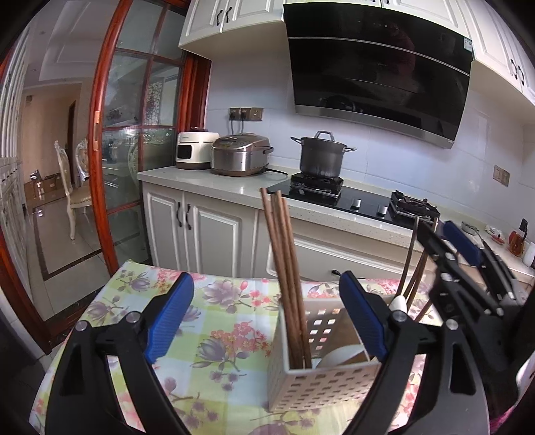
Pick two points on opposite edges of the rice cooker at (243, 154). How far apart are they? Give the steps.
Actual size ≈ 30.2 cm
Edges: (211, 154), (269, 154)
Apparent size = 269 − 211 = 58 px
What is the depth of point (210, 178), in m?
0.94
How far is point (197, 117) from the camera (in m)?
1.33
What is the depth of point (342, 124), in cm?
100.8
